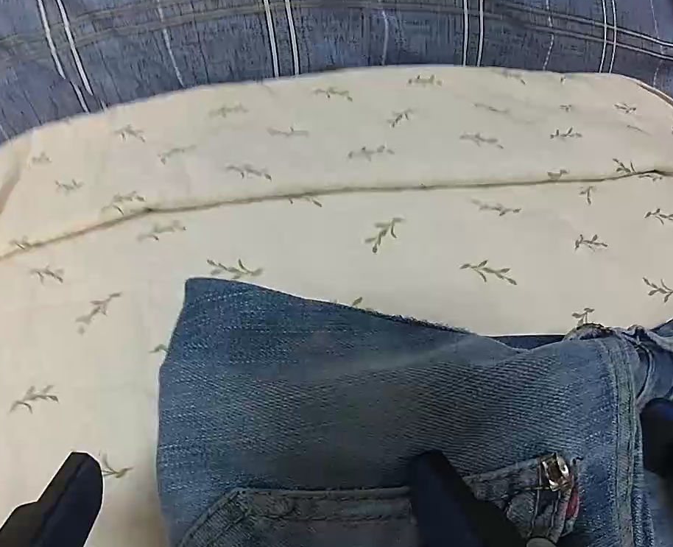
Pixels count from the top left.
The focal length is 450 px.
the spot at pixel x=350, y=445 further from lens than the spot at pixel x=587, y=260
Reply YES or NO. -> NO.
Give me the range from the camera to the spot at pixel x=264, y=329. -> 12.5cm.
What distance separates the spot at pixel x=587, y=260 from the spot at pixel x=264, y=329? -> 17.8cm.
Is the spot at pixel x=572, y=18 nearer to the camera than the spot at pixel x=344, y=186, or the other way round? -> The spot at pixel x=344, y=186.
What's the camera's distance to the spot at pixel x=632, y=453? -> 9.7cm.
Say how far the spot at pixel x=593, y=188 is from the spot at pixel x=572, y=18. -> 20.2cm.
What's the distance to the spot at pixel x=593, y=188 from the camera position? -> 24.8cm.
